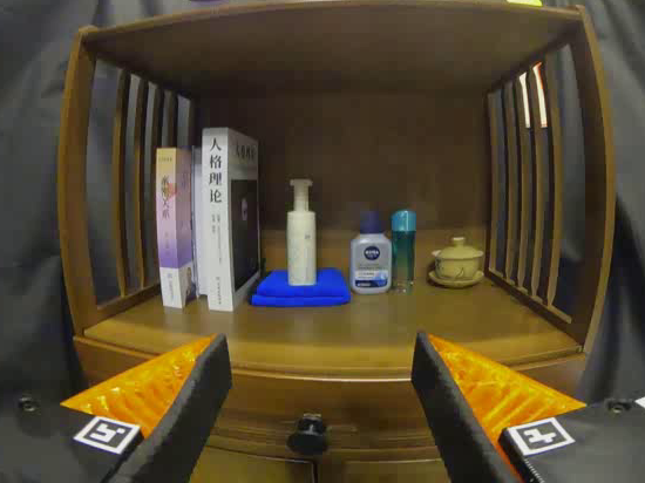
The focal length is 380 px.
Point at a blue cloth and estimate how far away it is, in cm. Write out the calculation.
Pixel: (278, 294)
Opposite edges: (255, 289), (347, 287)
Size in the image = sqrt((347 - 255)^2 + (289 - 287)^2) = 92 px
True size ≈ 12.5 cm
Distance = focal length * true size / size in the image = 380 * 12.5 / 92 = 51.6 cm
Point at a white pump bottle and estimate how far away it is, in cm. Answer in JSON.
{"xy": [299, 218], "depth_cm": 55.9}
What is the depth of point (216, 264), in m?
0.46
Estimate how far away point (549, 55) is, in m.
0.40
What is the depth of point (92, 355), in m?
0.32
